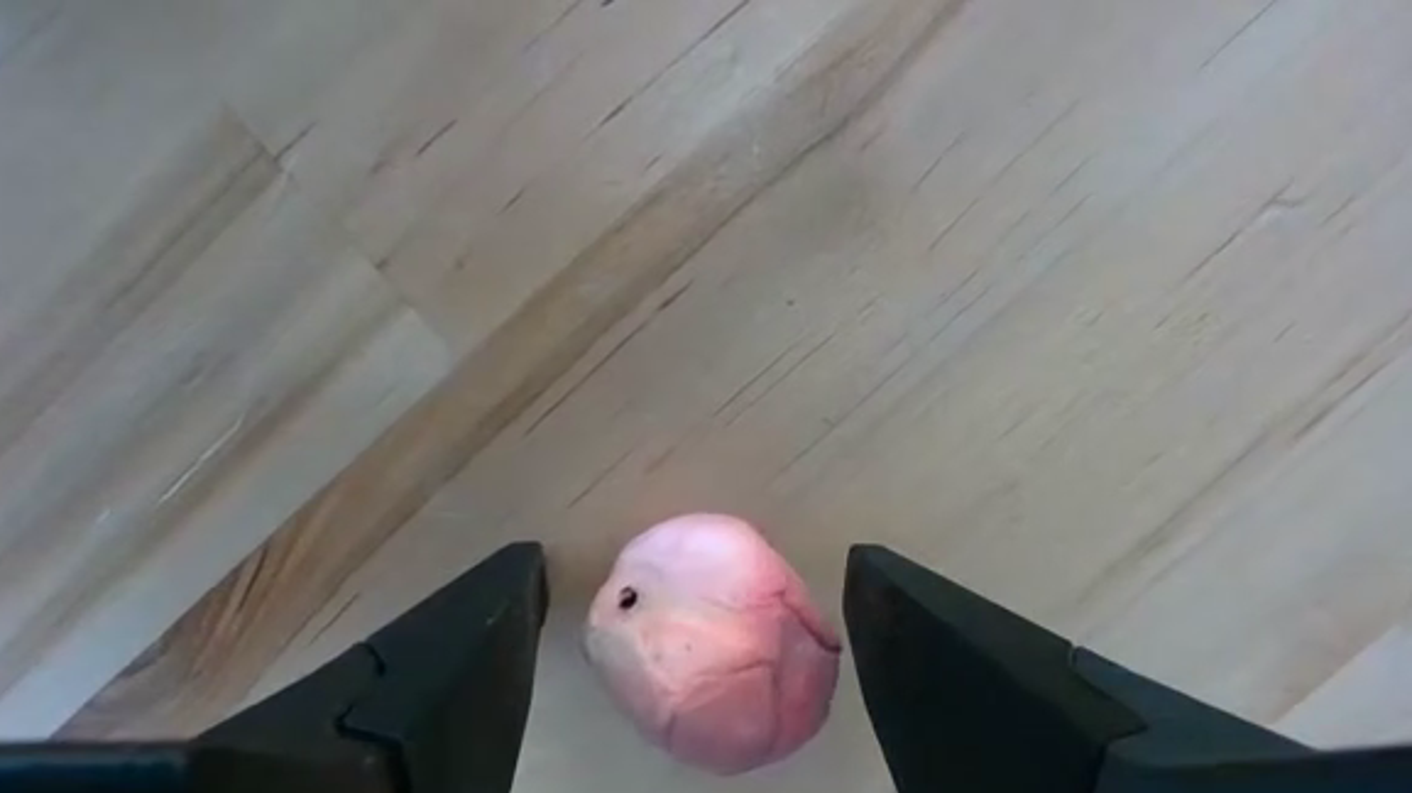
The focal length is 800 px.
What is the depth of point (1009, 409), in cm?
10.9
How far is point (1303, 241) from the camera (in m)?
0.110
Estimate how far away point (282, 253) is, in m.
0.093
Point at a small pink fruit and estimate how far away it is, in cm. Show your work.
Pixel: (713, 642)
Edges: (624, 546), (803, 744)
Span in pixels = √((803 - 624)² + (744 - 546)²) = 267 px
True span ≈ 3.1 cm
Distance = focal length × true span / span in pixels = 800 × 3.1 / 267 = 9.3 cm
